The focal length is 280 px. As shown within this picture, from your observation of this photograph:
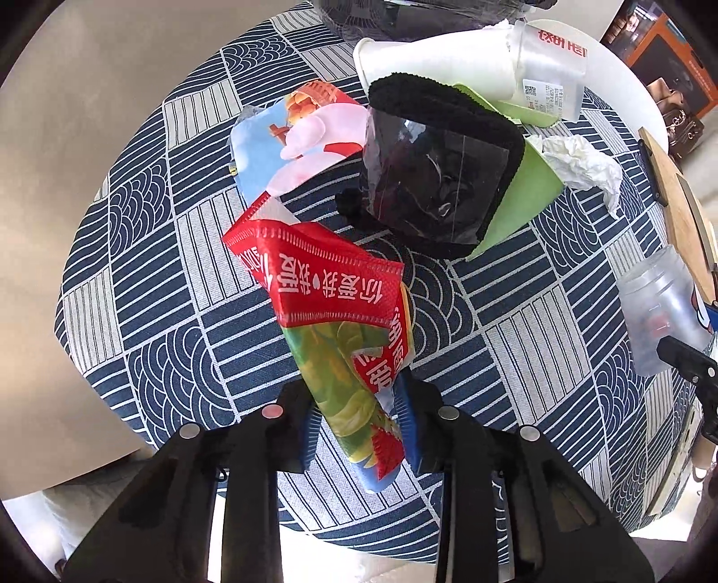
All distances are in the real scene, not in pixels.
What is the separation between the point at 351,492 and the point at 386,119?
0.183m

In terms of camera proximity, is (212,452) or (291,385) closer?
(212,452)

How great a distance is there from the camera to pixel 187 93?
0.598 ft

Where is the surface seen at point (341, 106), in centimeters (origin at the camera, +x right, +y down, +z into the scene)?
(-1.0, -10.5, 13.1)

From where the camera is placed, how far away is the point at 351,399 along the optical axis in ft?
0.289

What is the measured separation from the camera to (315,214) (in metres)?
0.158

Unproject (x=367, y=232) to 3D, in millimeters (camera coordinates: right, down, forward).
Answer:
(5, -34, 157)

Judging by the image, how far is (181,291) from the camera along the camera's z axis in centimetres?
14.8

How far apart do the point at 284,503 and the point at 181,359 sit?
0.106 m

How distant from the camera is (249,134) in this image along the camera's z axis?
134 millimetres

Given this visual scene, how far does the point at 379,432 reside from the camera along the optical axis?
0.310ft

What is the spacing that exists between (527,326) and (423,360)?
0.071 metres

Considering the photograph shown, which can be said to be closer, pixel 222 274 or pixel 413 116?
pixel 413 116

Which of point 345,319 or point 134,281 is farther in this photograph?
point 134,281

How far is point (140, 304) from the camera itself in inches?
5.71

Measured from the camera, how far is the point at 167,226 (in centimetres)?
15.6

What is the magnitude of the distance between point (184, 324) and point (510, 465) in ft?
0.574

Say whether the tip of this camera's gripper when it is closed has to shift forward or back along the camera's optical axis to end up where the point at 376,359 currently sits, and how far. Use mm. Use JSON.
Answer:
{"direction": "back", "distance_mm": 27}

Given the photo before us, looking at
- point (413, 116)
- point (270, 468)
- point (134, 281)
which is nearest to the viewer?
point (270, 468)

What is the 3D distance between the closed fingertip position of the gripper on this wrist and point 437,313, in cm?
5.3

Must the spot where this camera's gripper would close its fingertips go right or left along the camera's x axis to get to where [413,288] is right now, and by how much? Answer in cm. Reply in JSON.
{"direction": "right", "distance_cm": 3.0}

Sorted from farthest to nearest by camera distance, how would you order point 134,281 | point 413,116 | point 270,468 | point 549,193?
point 134,281 → point 549,193 → point 413,116 → point 270,468

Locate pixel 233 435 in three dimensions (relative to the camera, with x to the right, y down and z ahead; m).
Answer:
(-0.039, 0.045, 0.071)

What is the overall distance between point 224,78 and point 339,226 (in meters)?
0.217

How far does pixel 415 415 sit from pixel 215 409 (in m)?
0.118

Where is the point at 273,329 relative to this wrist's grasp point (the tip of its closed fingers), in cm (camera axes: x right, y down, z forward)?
(-4.6, -1.4, 1.4)

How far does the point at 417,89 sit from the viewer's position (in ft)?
0.271
